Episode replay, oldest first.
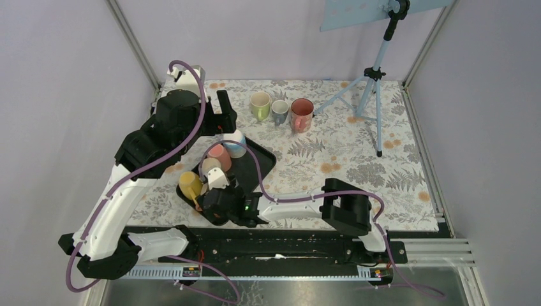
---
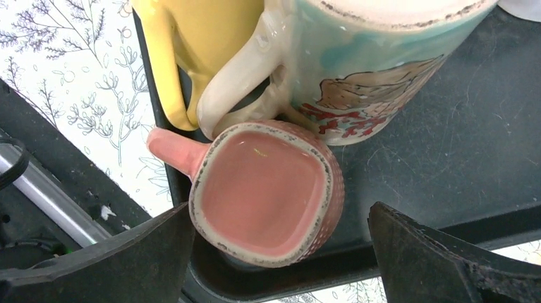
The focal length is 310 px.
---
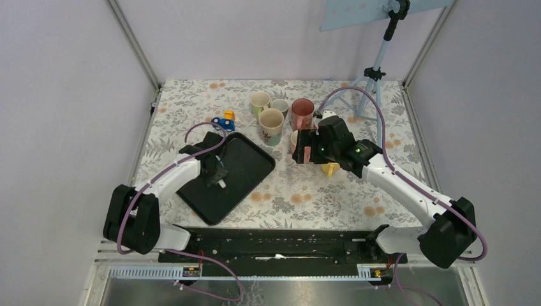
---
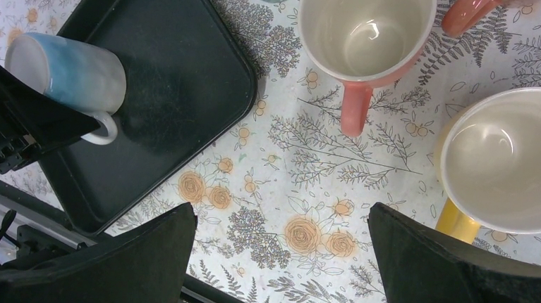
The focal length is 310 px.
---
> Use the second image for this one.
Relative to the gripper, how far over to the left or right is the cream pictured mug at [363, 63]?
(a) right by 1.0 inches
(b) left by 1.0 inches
a
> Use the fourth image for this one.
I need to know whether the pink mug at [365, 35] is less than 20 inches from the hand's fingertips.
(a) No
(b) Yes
b
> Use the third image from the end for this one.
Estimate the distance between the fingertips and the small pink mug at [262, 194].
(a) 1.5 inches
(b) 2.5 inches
a
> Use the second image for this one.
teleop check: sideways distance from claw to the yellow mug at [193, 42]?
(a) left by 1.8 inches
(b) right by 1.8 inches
a
